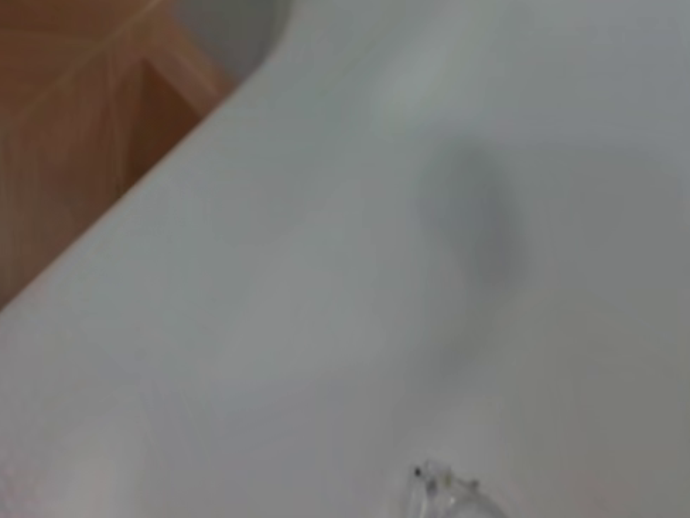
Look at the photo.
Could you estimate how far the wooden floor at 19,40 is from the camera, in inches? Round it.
I'd say 40 in.
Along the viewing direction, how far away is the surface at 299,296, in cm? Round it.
Roughly 24 cm from the viewpoint.
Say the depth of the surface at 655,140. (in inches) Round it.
The surface at 655,140 sits about 13 in away.
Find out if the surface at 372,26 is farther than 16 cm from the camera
Yes.
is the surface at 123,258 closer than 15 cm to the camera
No.
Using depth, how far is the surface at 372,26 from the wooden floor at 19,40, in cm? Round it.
The distance is about 86 cm.
